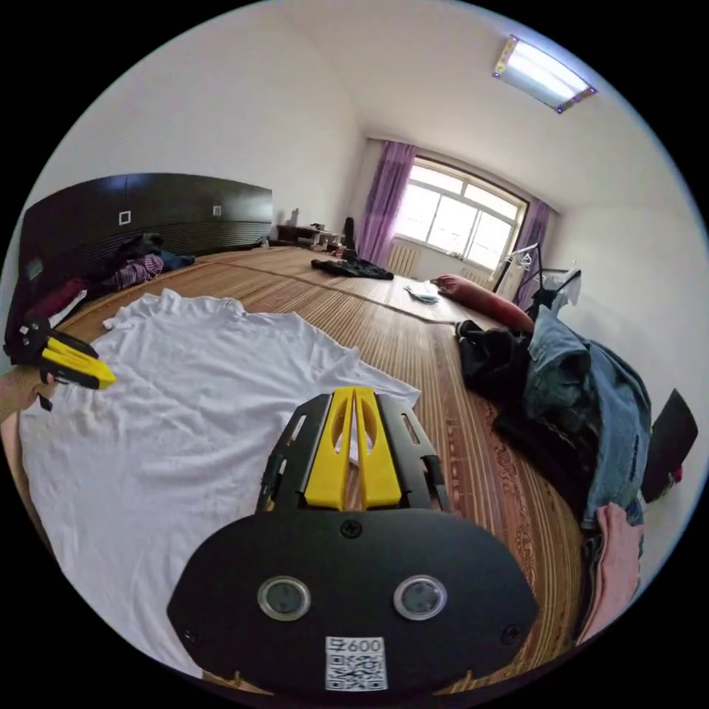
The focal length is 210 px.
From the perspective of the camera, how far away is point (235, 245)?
173.0cm

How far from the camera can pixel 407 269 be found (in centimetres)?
436.5

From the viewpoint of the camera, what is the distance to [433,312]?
3.504ft

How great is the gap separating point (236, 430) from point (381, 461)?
0.336 metres

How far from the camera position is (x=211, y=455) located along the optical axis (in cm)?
27.1

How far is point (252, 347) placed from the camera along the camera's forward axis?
50.6cm

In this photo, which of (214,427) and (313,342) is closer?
(214,427)

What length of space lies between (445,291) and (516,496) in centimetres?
142.4

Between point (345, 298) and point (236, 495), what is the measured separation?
870 millimetres

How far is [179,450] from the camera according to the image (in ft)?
0.833

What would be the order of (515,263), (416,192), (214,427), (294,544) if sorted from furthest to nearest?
(416,192) → (515,263) → (214,427) → (294,544)

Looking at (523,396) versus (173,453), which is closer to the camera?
(173,453)

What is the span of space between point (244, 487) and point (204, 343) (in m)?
0.400

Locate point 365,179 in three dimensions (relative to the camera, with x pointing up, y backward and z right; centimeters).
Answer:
(407.0, -351.9, 33.6)

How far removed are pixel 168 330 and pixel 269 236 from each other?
2.262 m

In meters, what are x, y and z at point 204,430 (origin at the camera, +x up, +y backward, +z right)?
(-0.116, -0.298, -0.255)

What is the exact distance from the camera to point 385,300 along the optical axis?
3.459ft

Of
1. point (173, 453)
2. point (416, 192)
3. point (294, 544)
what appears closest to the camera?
point (294, 544)

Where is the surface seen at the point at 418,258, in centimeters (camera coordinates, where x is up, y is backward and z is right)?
(236.7, -419.3, 152.1)

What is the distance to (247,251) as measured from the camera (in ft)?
5.090

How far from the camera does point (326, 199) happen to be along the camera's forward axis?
3073mm

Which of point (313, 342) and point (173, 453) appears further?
point (313, 342)

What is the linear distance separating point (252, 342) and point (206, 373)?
0.158 metres
